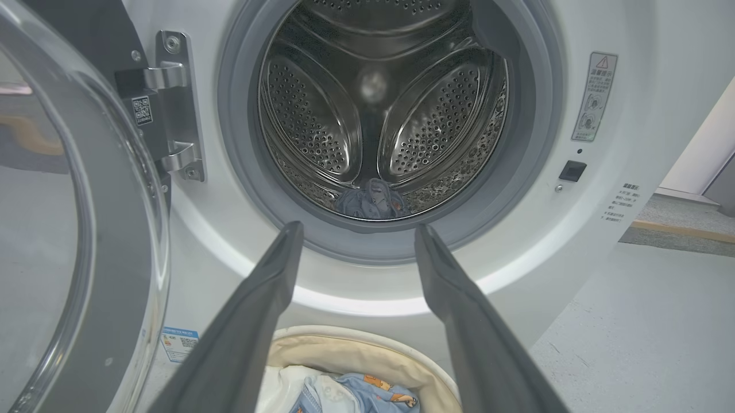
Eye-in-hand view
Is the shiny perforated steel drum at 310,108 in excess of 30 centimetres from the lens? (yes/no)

Yes.

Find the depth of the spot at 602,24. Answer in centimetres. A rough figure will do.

~23 centimetres.

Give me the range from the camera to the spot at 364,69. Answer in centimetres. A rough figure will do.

~59 centimetres.

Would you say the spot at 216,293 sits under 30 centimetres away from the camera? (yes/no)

No.

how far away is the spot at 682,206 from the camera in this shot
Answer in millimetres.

~1220 millimetres.

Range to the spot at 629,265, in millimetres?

~1035 millimetres.

